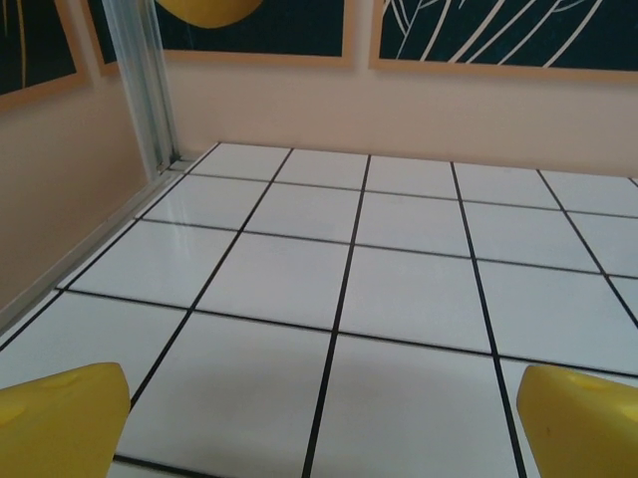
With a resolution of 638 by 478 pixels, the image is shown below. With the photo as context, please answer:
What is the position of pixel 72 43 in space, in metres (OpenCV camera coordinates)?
(-0.242, -0.195, 0.385)

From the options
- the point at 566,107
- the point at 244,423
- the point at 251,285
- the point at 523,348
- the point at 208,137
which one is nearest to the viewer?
the point at 244,423

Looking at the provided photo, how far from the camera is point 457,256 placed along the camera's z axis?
32.3 centimetres

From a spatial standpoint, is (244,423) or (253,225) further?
(253,225)

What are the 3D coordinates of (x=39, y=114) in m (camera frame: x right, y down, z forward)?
(-0.251, -0.115, 0.352)

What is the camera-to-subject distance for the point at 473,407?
0.211 meters

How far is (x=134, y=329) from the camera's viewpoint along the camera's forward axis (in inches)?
10.04

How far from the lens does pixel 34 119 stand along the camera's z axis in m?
0.346

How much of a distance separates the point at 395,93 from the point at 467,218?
0.590ft

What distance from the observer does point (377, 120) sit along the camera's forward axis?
18.79 inches

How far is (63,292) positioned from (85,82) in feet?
0.793

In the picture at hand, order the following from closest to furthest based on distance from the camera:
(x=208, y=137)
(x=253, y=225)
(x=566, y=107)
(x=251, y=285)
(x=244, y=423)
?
(x=244, y=423) < (x=251, y=285) < (x=253, y=225) < (x=566, y=107) < (x=208, y=137)

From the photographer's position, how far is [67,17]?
0.376 m

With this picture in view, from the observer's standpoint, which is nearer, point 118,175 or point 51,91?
point 51,91

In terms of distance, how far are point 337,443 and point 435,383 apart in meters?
0.067

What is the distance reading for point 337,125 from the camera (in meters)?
0.490

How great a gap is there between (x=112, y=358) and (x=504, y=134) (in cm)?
45.5

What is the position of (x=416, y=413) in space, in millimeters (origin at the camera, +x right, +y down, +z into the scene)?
(53, 92, 208)

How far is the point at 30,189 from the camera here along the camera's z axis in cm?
34.5

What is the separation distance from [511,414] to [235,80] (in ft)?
1.466

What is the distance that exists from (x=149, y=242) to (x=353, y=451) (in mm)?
238

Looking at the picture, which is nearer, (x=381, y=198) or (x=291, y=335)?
(x=291, y=335)

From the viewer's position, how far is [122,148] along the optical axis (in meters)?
0.467
